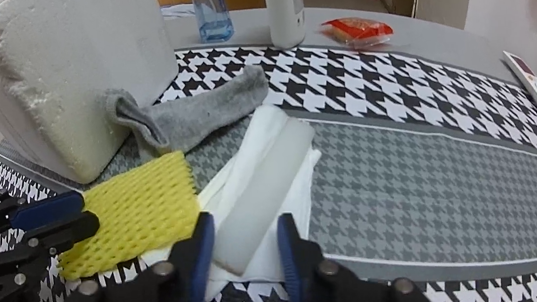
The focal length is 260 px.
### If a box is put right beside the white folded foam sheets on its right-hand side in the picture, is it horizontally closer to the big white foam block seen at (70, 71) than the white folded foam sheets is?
no

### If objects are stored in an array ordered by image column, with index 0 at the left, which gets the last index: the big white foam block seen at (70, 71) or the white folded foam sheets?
the white folded foam sheets

